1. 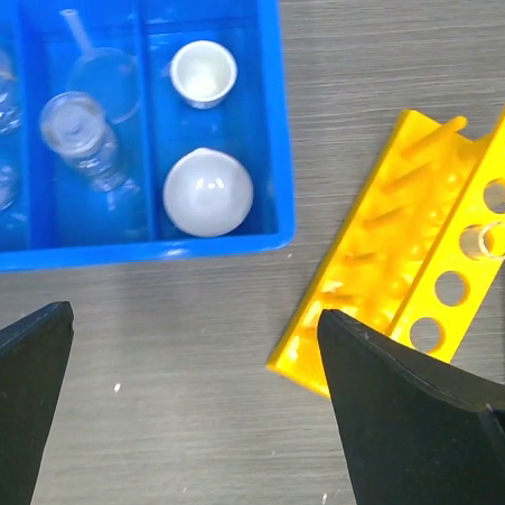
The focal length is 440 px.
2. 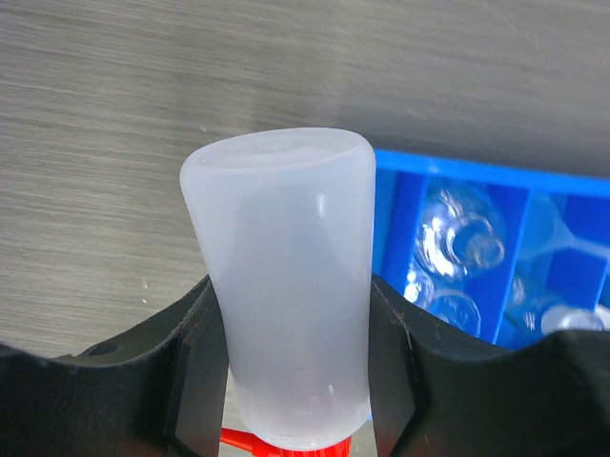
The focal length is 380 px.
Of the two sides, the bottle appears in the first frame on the left.
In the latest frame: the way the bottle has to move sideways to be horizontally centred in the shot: left.
